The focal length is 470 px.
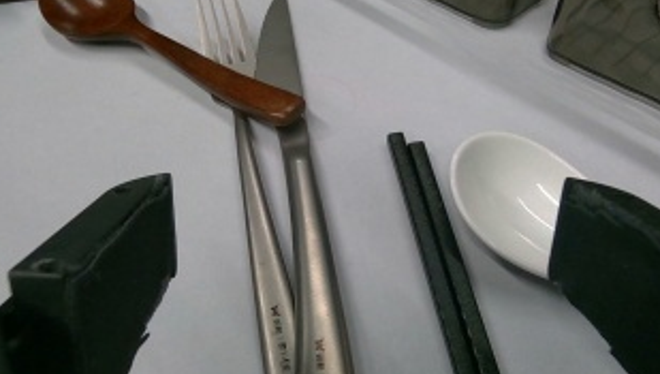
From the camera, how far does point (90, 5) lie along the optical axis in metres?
0.225

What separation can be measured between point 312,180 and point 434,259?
4.9 centimetres

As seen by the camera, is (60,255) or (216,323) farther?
(216,323)

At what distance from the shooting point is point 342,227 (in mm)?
155

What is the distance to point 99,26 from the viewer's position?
221 mm

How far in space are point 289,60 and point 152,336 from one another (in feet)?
0.415

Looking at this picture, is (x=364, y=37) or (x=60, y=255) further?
(x=364, y=37)

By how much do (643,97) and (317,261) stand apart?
0.458 ft

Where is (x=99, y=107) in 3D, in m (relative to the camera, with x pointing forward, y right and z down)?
(0.203, -0.103, -0.035)

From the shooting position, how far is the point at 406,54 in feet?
0.677

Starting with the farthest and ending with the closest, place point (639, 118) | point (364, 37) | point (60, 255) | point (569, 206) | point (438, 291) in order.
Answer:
point (364, 37) > point (639, 118) > point (438, 291) > point (569, 206) > point (60, 255)

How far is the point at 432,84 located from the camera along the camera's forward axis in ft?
0.632

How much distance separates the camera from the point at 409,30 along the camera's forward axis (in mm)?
216

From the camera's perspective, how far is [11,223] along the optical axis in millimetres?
168

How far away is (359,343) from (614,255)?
2.95 inches

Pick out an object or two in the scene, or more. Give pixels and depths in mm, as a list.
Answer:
- wooden spoon [92, 9]: 224 mm
- steel fork [250, 184]: 165 mm
- knife [295, 152]: 171 mm
- white spoon [509, 189]: 145 mm

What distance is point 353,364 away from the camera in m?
0.129

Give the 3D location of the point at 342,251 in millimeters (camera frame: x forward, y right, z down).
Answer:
(150, 4, 20)
